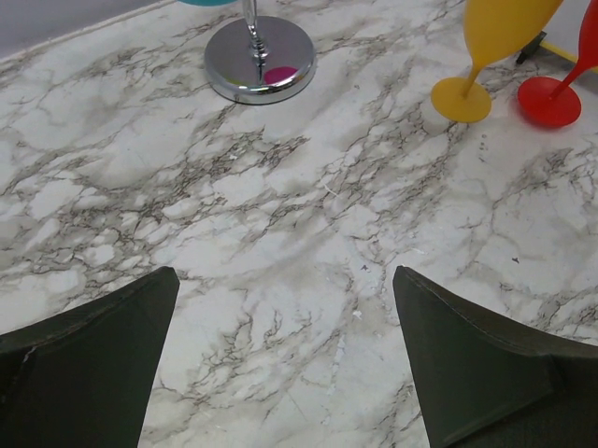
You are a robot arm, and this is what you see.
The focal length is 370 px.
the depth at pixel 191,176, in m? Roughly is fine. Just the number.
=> 0.41
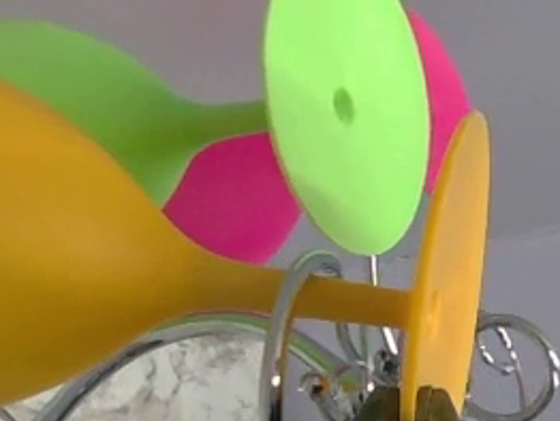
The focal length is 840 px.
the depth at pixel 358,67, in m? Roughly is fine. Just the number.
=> 0.21
